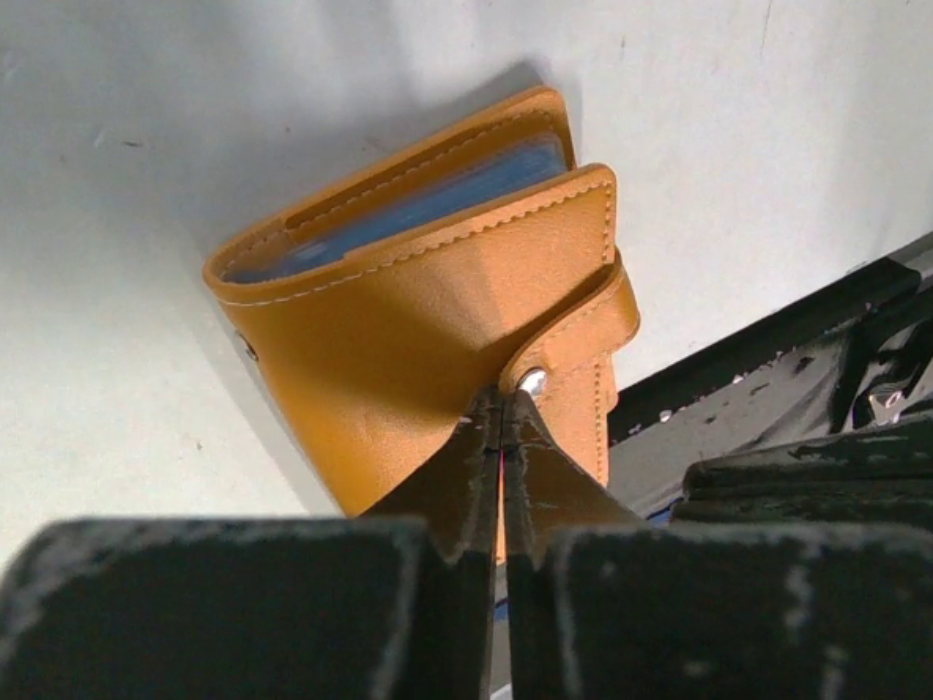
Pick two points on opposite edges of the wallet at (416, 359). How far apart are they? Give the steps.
True size ≈ 7.5 cm
Opposite edges: (289, 423), (620, 259)
Size in the image = √((620 − 289)² + (423 − 259)²) = 369 px
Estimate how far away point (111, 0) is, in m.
0.09
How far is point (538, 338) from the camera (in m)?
0.14
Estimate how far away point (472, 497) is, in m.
0.09
